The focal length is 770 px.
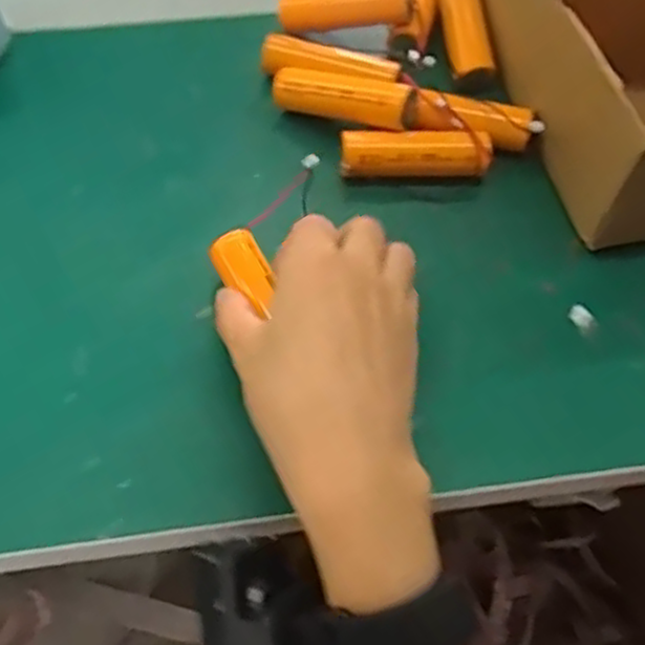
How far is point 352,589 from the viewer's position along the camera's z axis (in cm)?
24.2

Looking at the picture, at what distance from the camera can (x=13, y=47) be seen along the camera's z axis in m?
0.421

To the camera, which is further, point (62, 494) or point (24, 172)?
point (24, 172)

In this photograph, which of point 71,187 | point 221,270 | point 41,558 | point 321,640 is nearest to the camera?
point 321,640

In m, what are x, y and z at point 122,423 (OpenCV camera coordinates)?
(-0.083, 0.042, 0.314)

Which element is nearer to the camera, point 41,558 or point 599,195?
point 41,558

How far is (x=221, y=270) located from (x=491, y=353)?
12.5cm

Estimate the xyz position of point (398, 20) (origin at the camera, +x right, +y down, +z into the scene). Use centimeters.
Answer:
(4.0, -16.2, 41.8)

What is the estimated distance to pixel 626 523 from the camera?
781mm

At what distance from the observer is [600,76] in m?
0.340

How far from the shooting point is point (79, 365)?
0.327 metres

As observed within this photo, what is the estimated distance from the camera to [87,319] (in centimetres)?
34.1

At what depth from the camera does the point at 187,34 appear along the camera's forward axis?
43.6cm

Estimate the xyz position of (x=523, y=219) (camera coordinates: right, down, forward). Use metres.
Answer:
(0.098, -0.050, 0.384)

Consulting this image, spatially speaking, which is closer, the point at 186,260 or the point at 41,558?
the point at 41,558

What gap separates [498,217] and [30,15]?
29.9 centimetres

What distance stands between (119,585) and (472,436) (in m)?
0.270

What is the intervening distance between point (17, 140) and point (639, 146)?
29.5cm

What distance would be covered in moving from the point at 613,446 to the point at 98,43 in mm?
339

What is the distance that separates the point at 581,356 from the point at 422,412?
3.11 inches

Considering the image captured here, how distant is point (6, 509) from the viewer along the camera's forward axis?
290 millimetres

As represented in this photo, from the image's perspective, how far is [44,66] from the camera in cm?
41.9

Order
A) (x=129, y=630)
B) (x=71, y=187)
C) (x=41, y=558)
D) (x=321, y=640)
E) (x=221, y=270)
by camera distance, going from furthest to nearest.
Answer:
(x=129, y=630) > (x=71, y=187) > (x=221, y=270) > (x=41, y=558) > (x=321, y=640)
